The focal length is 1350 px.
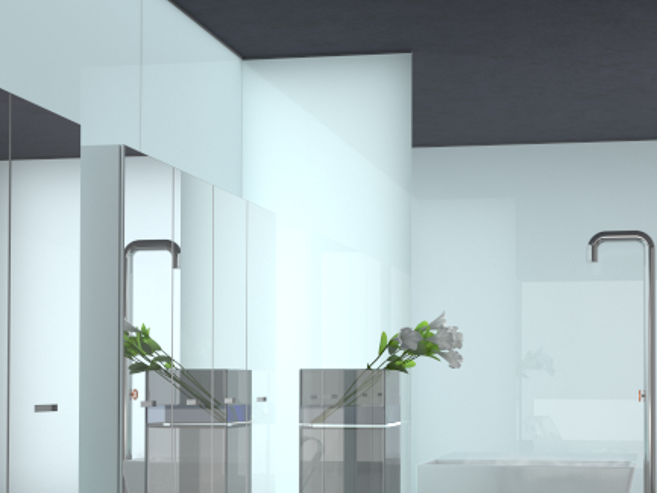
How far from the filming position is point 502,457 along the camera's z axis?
12.0 m

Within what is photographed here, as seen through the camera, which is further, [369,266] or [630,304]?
[630,304]

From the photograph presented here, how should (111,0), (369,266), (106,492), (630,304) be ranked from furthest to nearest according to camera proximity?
(630,304), (369,266), (111,0), (106,492)

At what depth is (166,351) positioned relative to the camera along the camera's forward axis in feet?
23.7

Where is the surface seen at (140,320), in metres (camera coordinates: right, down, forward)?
(-0.95, 0.38, 6.87)

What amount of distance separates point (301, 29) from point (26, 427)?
4.40 metres

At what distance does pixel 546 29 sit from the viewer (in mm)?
9158

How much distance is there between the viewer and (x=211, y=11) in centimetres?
884

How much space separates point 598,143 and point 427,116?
2.08m

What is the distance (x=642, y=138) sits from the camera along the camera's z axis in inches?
516

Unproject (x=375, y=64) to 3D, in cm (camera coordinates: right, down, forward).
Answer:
(34, -131, 984)

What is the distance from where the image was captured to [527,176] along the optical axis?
525 inches

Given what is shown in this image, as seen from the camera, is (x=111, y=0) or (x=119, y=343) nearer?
(x=119, y=343)

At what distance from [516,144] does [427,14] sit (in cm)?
475

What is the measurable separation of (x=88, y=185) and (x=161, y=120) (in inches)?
67.2

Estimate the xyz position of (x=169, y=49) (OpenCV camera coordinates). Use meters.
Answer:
(-0.99, -1.22, 8.57)

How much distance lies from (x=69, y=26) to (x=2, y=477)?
8.82 feet

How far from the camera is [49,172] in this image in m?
5.91

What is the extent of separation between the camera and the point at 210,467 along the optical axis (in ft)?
25.8

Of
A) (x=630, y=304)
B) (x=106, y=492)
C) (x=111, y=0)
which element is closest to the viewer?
(x=106, y=492)

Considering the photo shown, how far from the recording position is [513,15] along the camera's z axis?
348 inches

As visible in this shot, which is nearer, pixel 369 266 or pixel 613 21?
pixel 613 21

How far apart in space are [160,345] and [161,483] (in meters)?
0.73
